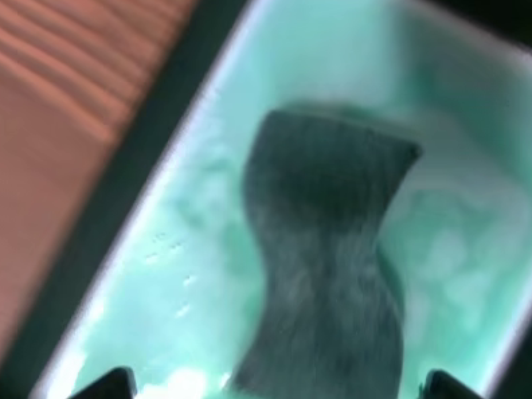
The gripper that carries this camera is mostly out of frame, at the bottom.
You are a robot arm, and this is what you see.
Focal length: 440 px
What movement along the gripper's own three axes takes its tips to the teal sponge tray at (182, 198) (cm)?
left: 4.2 cm, then up: 0.3 cm, then forward: 11.0 cm
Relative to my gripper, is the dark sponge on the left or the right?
right
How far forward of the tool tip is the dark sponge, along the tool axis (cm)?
6.5 cm
